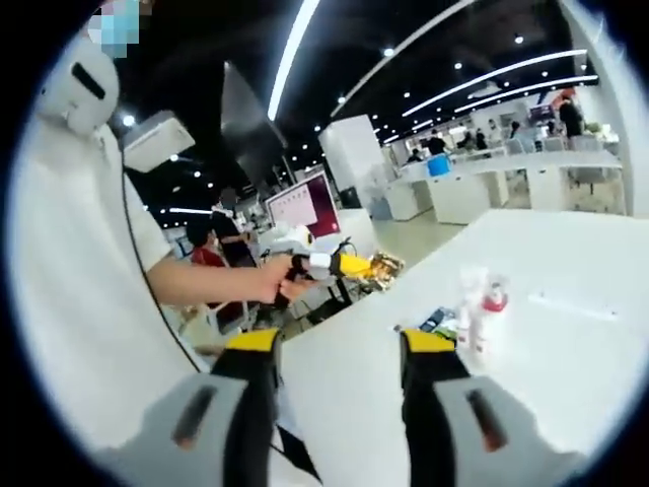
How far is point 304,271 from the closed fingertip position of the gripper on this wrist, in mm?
249

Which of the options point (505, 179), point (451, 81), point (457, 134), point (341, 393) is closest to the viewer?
point (341, 393)

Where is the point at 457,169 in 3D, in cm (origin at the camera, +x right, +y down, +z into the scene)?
(195.5, -111.1, 293.2)

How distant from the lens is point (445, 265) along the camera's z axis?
70.2 cm

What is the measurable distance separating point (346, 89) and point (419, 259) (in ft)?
11.48

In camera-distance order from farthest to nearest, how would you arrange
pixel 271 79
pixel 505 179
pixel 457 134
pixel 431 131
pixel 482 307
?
1. pixel 431 131
2. pixel 457 134
3. pixel 505 179
4. pixel 271 79
5. pixel 482 307

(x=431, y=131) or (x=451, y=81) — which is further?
(x=431, y=131)

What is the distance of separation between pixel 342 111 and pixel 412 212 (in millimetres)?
2908

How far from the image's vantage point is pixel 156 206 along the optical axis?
3.97 meters

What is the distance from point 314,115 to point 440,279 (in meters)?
4.78

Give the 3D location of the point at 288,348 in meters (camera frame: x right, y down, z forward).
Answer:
(-0.157, 0.352, 0.600)

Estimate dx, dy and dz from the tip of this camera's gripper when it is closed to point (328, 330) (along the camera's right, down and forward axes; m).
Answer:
(-0.041, 0.236, 0.501)

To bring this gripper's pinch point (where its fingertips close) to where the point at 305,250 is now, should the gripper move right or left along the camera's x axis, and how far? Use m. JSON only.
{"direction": "left", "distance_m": 0.072}

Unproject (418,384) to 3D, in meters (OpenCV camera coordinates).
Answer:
(0.030, 0.054, 0.061)

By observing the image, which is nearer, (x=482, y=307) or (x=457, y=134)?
(x=482, y=307)

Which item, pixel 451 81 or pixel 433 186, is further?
pixel 451 81

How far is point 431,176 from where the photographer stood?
3.12 metres

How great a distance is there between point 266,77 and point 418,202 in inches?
141.97

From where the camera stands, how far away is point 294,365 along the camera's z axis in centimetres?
51.4

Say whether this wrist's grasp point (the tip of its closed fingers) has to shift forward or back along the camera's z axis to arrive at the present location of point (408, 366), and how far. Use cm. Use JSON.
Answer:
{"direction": "back", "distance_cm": 5.4}

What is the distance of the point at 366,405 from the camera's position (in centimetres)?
32.9

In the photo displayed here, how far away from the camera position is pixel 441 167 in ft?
9.71

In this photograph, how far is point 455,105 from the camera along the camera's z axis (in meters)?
4.68

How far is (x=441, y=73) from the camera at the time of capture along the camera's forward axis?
3.21m

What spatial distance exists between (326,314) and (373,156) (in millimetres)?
4082

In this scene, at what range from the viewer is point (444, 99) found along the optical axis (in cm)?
464.3

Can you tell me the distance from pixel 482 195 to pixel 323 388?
3.02 metres
